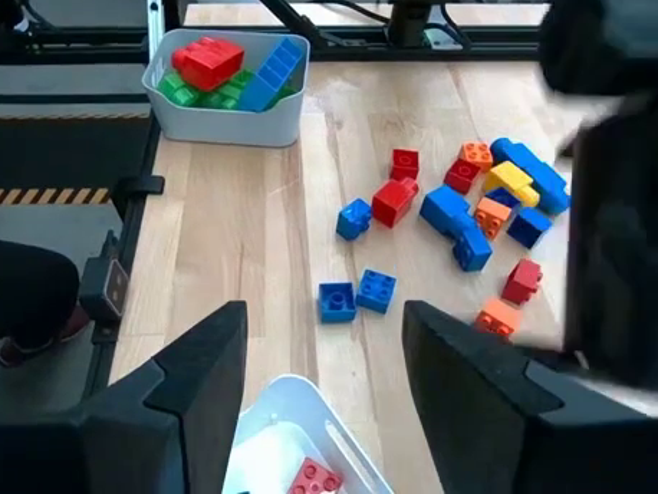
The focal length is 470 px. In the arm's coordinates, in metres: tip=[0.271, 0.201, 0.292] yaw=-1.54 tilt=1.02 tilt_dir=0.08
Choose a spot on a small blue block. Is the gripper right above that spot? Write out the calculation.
Small blue block: pixel (375, 286)
Where the gripper would land: below the picture
Error right in the picture ≈ 0.057 m
Error up in the picture ≈ 0.187 m
Picture right, in the arm's axes = (cos(yaw), sin(yaw)) = (cos(-1.54), sin(-1.54)) = (0.031, -1.000)
Picture up, in the arm's axes = (-sin(yaw), cos(yaw)) = (1.000, 0.031)
Move = error right · picture right + error up · picture up = 0.057 · (0.031, -1.000) + 0.187 · (1.000, 0.031) = (0.189, -0.051) m
New position = tip + move = (0.271, 0.201) + (0.189, -0.051) = (0.460, 0.150) m
Length of the move = √(0.189² + (-0.051)²) = 0.196 m
Lined up (within 0.02 m)? 0.196 ≥ 0.02, so no
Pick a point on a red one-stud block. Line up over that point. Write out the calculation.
Red one-stud block: pixel (391, 200)
Where the gripper would land: below the picture
Error right in the picture ≈ 0.085 m
Error up in the picture ≈ 0.290 m
Picture right, in the arm's axes = (cos(yaw), sin(yaw)) = (cos(-1.54), sin(-1.54)) = (0.031, -1.000)
Picture up, in the arm's axes = (-sin(yaw), cos(yaw)) = (1.000, 0.031)
Move = error right · picture right + error up · picture up = 0.085 · (0.031, -1.000) + 0.290 · (1.000, 0.031) = (0.293, -0.076) m
New position = tip + move = (0.271, 0.201) + (0.293, -0.076) = (0.564, 0.125) m
Length of the move = √(0.293² + (-0.076)²) = 0.303 m
Already lined up (within 0.02 m)? 0.303 ≥ 0.02, so no
